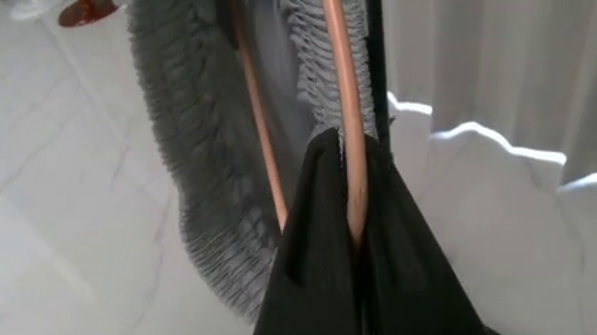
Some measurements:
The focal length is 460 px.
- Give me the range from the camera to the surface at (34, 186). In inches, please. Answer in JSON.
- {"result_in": 65.9}
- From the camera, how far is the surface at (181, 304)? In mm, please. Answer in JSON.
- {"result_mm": 1240}
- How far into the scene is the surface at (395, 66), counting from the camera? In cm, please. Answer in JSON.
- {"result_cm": 155.6}
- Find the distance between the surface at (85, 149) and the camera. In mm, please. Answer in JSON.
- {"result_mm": 1795}
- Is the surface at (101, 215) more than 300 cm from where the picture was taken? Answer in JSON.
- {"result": false}
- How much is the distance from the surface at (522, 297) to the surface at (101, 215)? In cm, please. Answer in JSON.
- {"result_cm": 127.4}
